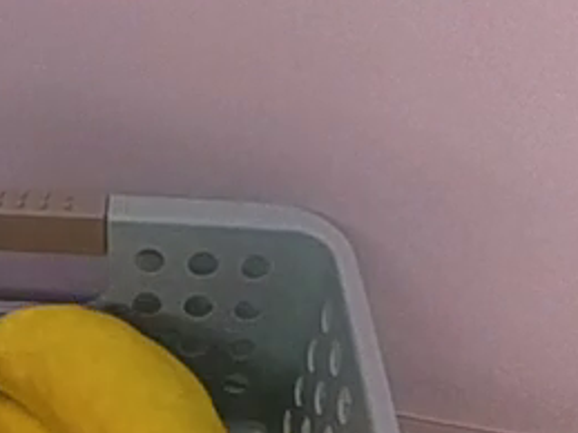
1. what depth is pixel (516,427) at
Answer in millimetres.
289 millimetres
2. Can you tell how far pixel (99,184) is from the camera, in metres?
0.239 metres
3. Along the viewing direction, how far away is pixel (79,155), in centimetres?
23.4 centimetres
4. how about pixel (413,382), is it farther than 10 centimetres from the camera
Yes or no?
Yes
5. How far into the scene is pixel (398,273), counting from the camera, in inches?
9.8 inches
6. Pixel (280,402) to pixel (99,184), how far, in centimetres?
8.9 centimetres
